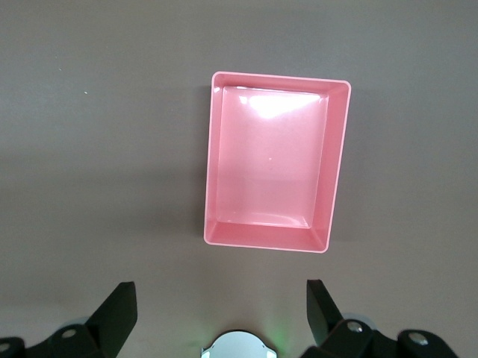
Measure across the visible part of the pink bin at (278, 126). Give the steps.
Actual span: about 32.4 cm
Opposite edges: (269, 248), (282, 76)
Span in the image = sqrt((282 - 269)^2 + (248 - 76)^2) = 172 px
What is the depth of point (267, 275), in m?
0.678
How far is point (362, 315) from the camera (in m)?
0.693
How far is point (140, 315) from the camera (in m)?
0.711
